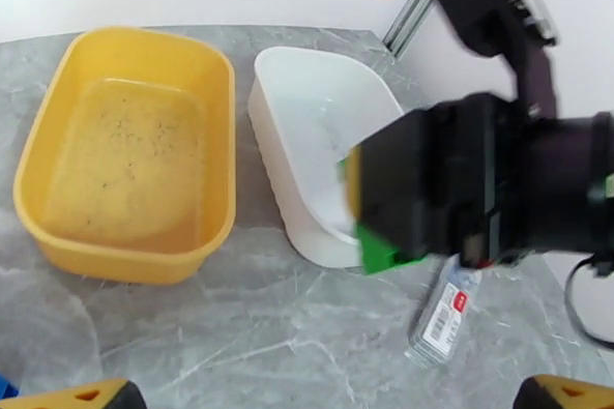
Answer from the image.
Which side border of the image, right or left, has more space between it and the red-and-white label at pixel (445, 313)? left
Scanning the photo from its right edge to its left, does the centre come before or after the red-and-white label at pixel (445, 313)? after
